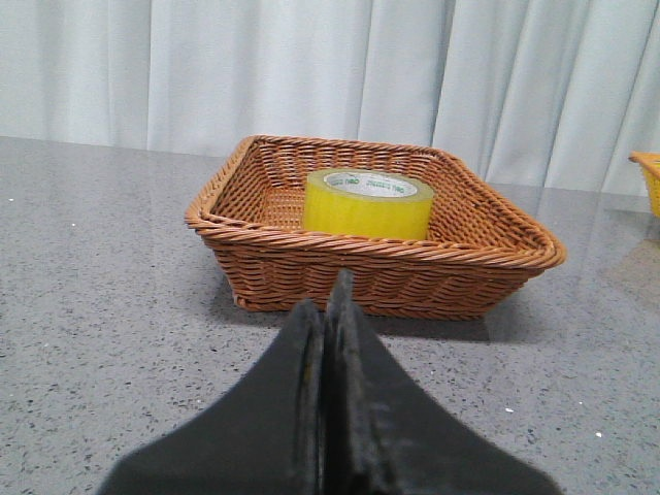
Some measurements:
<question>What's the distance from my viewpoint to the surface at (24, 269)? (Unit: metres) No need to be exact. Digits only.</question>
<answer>0.37</answer>
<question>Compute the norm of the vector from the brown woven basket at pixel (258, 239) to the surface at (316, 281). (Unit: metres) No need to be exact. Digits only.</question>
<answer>0.05</answer>
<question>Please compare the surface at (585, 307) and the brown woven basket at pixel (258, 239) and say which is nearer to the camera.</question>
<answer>brown woven basket at pixel (258, 239)</answer>
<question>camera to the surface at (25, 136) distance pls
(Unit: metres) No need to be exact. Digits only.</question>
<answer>0.77</answer>
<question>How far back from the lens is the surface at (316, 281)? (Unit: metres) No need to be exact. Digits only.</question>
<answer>0.31</answer>
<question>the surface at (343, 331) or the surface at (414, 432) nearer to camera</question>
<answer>surface at (414, 432)</answer>
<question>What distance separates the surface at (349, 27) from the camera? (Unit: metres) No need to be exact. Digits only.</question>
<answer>0.72</answer>
